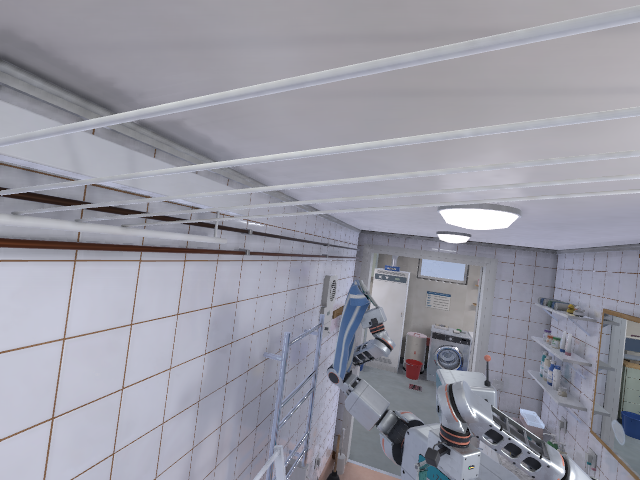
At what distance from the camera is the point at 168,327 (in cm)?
89.4

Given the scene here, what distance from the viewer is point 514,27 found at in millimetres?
299

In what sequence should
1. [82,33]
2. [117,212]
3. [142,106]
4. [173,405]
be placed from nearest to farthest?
[82,33]
[142,106]
[117,212]
[173,405]

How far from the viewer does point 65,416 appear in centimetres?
65.2

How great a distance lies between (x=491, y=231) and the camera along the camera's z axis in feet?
6.395

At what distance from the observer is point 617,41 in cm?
30.1

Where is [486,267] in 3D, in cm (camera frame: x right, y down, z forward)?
(144.3, 23.8, 281.0)

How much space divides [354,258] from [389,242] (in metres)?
0.393

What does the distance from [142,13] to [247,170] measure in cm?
73.3

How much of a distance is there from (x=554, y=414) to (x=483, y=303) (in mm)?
902

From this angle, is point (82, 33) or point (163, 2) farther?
point (82, 33)

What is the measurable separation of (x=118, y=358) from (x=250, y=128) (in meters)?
0.607

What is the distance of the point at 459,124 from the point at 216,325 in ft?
3.117

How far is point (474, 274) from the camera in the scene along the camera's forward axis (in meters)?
5.929

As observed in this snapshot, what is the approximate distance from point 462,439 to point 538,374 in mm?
2362

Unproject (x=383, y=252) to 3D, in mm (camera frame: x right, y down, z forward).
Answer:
(605, 119, 3091)

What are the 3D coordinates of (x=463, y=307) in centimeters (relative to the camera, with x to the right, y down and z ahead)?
(263.5, 123.9, 595.2)

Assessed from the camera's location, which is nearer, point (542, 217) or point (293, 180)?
point (293, 180)

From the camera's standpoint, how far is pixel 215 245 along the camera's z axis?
3.449 feet

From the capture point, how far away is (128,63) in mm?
457

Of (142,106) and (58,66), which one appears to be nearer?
(58,66)

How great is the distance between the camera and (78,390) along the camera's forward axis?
2.203ft

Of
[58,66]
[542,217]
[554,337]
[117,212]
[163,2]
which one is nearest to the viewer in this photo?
[163,2]
